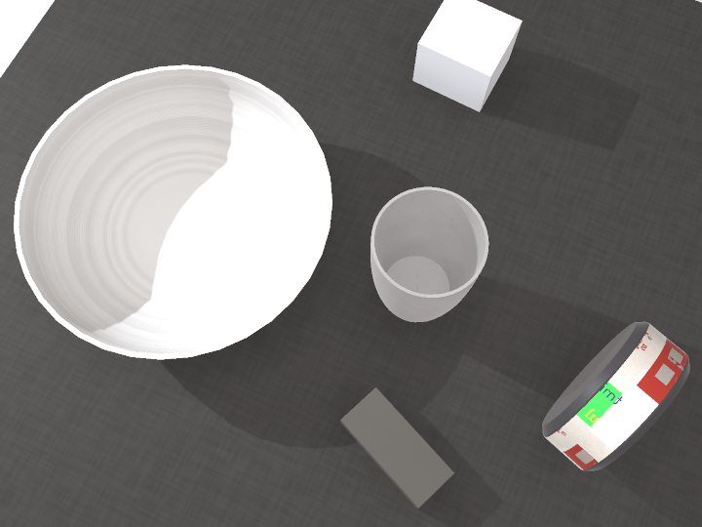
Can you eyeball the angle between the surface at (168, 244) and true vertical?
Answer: 90 degrees.
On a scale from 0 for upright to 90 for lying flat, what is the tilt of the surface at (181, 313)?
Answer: 62 degrees.
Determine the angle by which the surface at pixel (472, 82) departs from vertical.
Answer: 0 degrees.
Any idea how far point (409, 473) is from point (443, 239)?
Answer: 138 mm.
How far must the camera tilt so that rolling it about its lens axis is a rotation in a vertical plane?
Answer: 72 degrees.
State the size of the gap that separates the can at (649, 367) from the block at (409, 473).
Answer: 54 mm.
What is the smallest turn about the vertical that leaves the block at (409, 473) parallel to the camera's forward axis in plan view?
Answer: 42 degrees.
